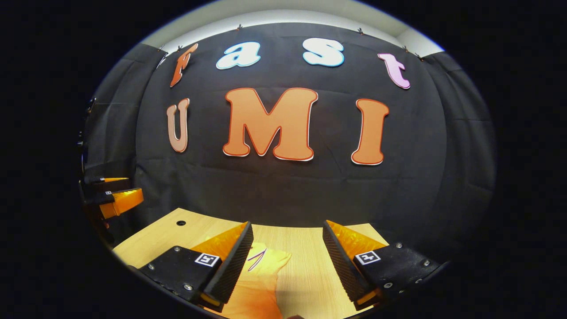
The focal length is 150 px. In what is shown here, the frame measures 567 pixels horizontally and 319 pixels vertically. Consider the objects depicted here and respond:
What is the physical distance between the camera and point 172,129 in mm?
522

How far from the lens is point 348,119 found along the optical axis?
47.4 cm

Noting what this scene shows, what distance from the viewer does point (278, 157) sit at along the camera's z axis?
517mm

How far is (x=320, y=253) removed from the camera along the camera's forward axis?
415mm

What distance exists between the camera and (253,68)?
1.489ft

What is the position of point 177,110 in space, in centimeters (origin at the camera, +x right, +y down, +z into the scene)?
(-51.6, -29.2, 49.7)

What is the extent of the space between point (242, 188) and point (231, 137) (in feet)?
0.794

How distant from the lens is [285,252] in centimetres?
40.3

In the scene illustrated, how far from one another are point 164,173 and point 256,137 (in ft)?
1.958

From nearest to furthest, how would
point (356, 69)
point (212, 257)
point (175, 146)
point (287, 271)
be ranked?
point (212, 257)
point (287, 271)
point (356, 69)
point (175, 146)

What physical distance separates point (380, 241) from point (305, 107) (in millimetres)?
700

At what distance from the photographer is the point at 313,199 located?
561 mm

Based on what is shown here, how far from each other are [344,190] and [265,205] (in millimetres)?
343

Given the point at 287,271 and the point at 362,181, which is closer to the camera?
the point at 287,271

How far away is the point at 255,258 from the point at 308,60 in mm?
883

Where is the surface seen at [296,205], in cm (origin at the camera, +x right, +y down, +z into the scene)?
(5.1, 20.2, 57.5)

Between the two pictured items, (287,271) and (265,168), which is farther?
(265,168)

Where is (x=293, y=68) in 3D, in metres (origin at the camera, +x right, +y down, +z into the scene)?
(0.040, -0.435, 0.448)

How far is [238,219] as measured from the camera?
62.3cm

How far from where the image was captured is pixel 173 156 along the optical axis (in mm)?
568

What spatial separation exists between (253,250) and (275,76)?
2.454 feet

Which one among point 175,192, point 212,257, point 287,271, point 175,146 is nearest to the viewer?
point 212,257

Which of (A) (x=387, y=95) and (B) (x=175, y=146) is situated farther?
(B) (x=175, y=146)
